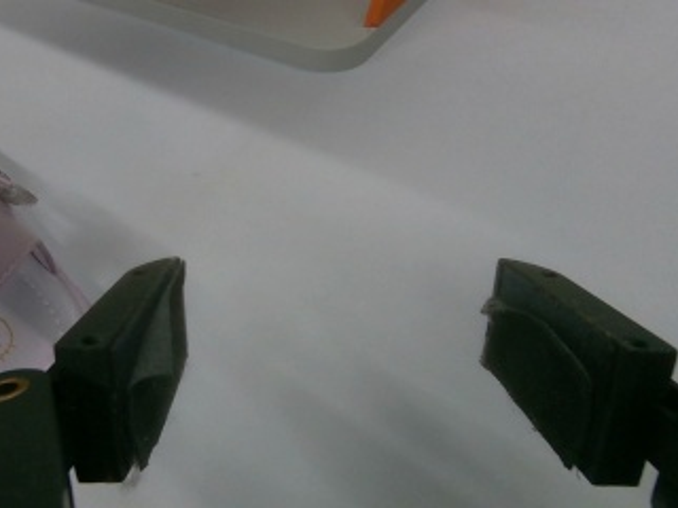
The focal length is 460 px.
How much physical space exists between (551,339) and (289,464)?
76 mm

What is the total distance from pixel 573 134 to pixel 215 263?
0.16 meters

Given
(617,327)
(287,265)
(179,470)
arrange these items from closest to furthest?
(617,327) → (179,470) → (287,265)

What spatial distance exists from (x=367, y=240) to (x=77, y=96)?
16.7cm

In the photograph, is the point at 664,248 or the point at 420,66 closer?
the point at 664,248

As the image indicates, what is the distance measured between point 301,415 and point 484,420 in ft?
0.17

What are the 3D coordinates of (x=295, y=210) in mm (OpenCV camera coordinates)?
(-17, -17, 175)

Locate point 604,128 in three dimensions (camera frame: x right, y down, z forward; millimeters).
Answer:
(113, -54, 209)

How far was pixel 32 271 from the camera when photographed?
133mm

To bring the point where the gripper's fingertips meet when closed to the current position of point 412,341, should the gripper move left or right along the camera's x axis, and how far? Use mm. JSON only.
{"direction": "right", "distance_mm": 24}

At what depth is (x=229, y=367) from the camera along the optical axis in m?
0.14

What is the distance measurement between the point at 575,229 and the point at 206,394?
0.14 meters

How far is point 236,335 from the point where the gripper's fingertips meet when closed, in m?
0.05

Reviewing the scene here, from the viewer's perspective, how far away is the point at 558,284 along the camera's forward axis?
3.38 inches

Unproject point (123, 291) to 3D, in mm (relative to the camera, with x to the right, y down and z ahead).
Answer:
(-39, 7, 80)

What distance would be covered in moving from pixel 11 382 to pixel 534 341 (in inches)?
3.31

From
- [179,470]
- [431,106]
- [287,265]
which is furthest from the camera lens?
[431,106]

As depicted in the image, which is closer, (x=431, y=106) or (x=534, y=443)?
(x=534, y=443)

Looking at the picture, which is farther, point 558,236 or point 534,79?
point 534,79

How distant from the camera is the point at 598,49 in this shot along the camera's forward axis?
24.7 cm

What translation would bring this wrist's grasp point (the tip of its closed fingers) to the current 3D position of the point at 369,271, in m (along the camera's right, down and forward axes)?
(0.012, 0.000, 0.047)

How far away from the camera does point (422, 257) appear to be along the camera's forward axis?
164 mm

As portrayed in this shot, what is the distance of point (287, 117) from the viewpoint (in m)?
0.21

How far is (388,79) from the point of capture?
228 mm

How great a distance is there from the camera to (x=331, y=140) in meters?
0.20

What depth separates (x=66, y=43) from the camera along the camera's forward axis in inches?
9.76

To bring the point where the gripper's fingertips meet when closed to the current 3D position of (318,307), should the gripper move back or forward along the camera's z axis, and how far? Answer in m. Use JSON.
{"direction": "forward", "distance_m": 0.037}
